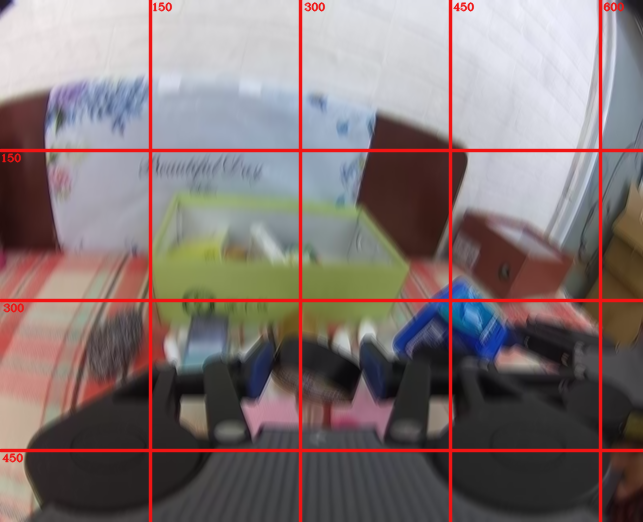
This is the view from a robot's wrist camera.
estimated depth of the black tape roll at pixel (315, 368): 5 in
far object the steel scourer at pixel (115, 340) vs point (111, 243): point (111, 243)
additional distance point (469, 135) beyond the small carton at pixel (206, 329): 8 in
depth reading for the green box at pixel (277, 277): 11 in
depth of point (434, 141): 17 in
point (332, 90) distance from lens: 15 in
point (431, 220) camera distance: 21 in
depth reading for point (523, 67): 16 in
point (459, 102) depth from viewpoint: 17 in
